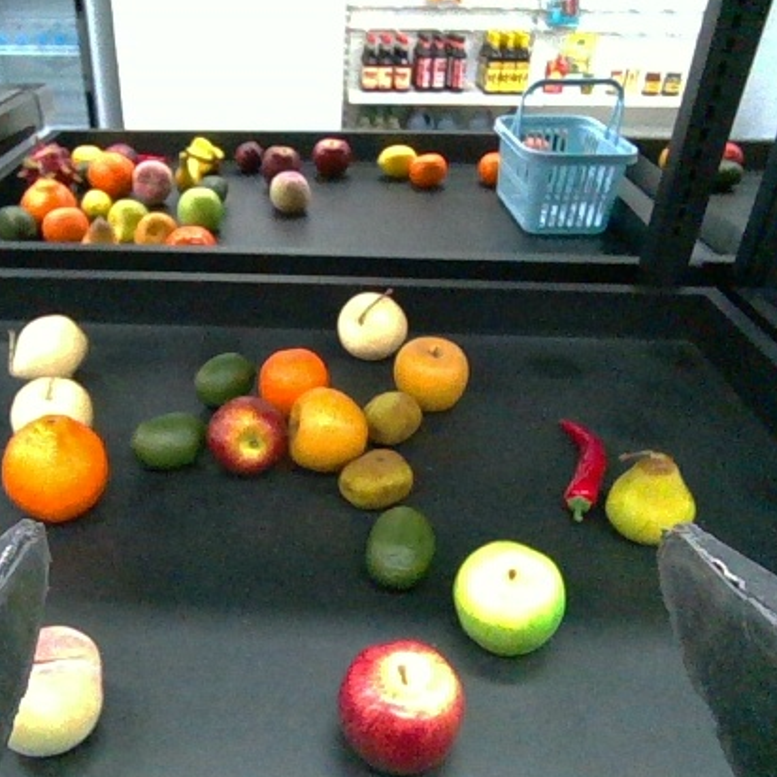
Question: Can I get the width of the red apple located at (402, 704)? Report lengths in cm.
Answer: 8.4 cm

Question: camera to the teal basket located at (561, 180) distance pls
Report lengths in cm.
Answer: 139.4 cm

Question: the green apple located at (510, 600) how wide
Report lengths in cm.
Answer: 8.2 cm

